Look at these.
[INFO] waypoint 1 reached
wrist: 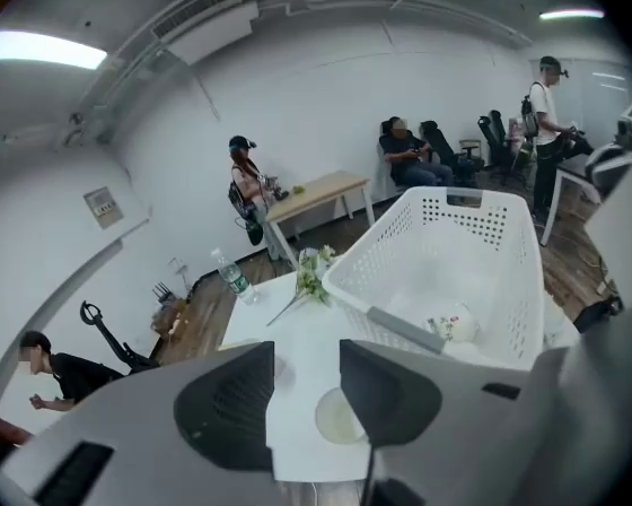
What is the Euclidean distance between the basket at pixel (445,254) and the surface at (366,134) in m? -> Approximately 2.39 metres.
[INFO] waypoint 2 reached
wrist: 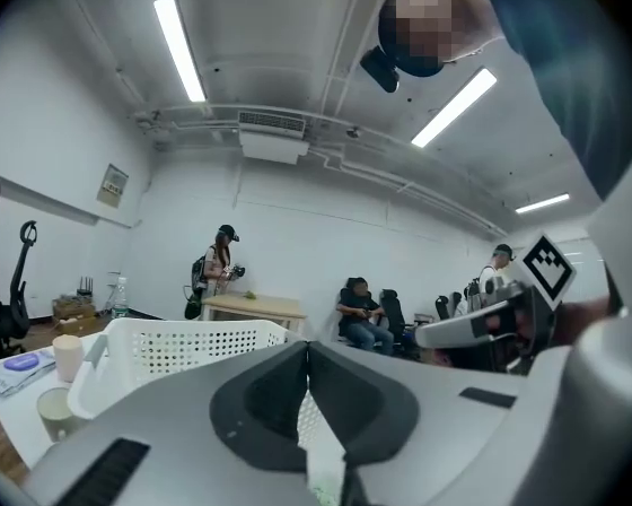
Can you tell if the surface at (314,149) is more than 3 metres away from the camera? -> No.
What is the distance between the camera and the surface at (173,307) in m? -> Approximately 2.05 metres.
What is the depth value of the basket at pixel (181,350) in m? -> Approximately 0.26 metres.
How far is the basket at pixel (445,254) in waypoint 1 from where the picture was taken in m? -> Approximately 0.38 metres.
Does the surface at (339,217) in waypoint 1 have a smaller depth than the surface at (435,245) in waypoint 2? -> Yes.
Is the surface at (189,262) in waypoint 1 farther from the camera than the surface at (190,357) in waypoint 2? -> Yes.
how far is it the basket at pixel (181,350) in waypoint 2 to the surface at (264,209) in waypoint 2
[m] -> Approximately 2.52 metres.
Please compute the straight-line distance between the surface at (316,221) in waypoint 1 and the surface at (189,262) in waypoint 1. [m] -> Approximately 2.35 metres.
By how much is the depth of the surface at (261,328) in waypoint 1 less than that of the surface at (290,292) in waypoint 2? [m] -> 2.02 metres.
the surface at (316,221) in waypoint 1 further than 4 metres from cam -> No.
